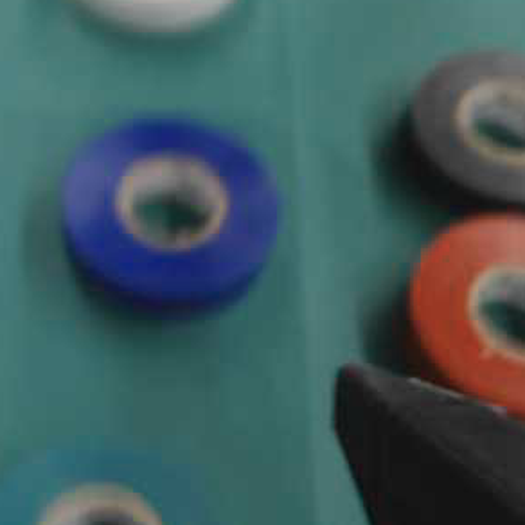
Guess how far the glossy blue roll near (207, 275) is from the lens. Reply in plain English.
About 37.7 cm.
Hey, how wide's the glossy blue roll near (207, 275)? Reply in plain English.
7.3 cm wide.
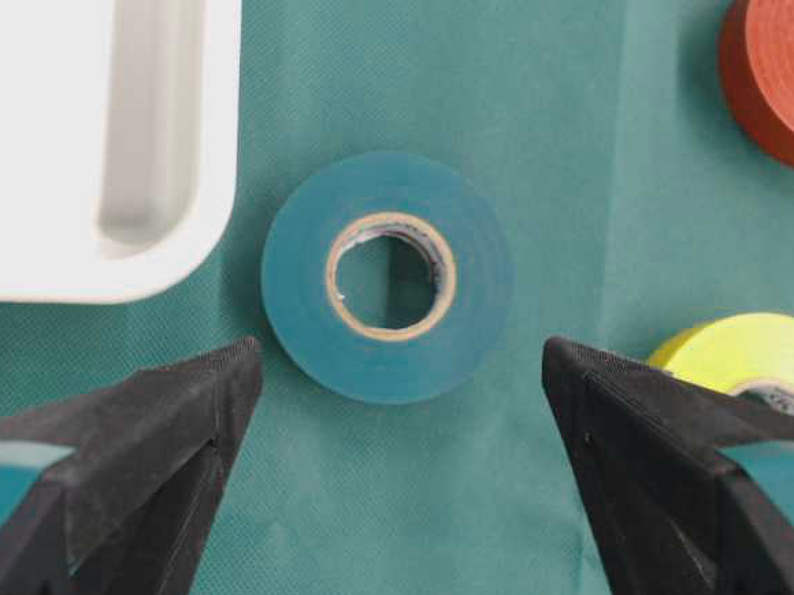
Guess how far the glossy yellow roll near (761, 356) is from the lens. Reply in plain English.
About 25.4 cm.
